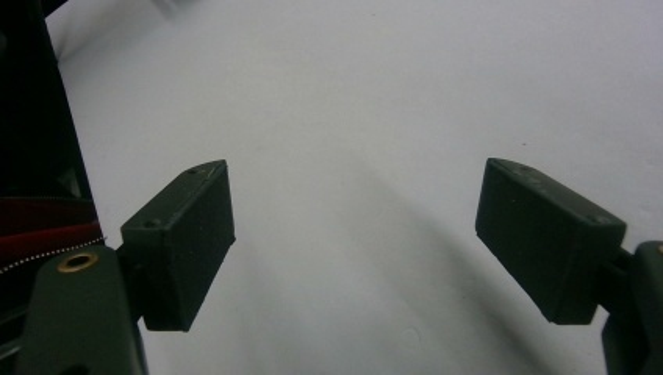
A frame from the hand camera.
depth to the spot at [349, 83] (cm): 19
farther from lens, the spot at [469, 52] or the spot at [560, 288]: spot at [469, 52]
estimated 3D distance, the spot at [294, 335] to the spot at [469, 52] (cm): 16
